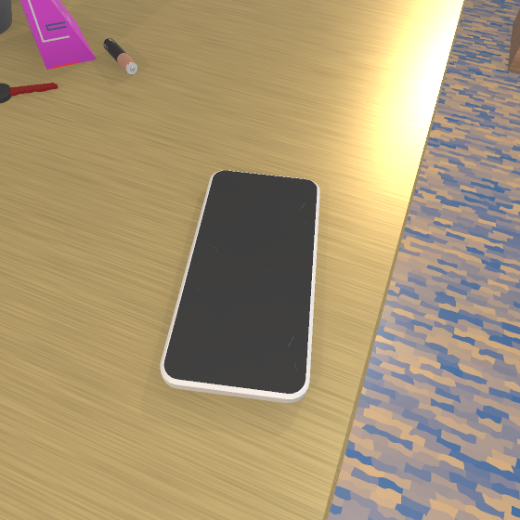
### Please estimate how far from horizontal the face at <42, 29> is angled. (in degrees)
90

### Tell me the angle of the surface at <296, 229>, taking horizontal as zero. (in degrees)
0

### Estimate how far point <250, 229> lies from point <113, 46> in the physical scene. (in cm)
22.3

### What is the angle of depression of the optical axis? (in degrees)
53

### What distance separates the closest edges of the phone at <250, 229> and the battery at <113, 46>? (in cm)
13.9

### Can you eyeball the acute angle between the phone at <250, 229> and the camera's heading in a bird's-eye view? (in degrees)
4

